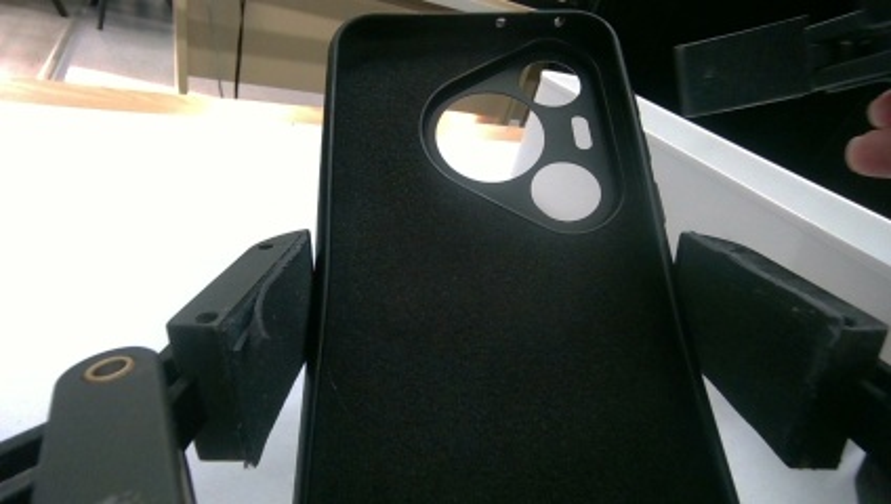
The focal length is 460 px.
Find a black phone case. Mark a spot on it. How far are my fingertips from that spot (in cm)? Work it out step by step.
Where the fingertips would meet: at (486, 260), depth ≈ 11.2 cm
Black phone case: at (505, 383), depth ≈ 8.2 cm
Forward = object depth - fingertip depth = 8.2 - 11.2 = -3.0 cm
Right of the fingertips ≈ 0.1 cm
Down from the fingertips ≈ 2.2 cm
Straight-line distance = √(forward² + right² + down²) = √((-3.0)² + 0.1² + 2.2²) = 3.7 cm
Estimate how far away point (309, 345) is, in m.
0.084
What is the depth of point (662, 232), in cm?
9.2
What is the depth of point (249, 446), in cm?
6.7
